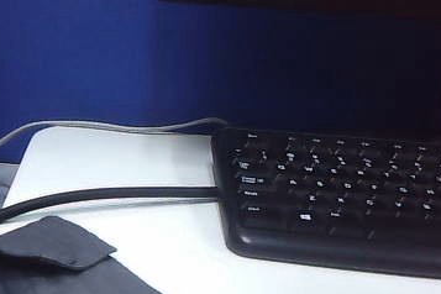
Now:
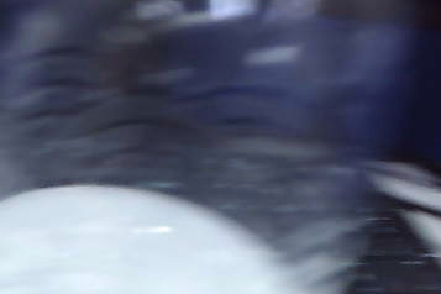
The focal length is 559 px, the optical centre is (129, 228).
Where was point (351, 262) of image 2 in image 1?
out of view
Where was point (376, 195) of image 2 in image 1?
out of view
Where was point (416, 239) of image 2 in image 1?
out of view
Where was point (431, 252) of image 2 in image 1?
out of view
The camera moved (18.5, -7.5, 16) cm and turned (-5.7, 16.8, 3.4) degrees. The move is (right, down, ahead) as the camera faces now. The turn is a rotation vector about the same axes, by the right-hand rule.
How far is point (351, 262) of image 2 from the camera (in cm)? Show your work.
In image 1: out of view, so can't triangulate
Estimated depth ≈ 32.1 cm
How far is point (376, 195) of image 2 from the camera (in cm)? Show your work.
In image 1: out of view, so can't triangulate
Estimated depth ≈ 38.1 cm
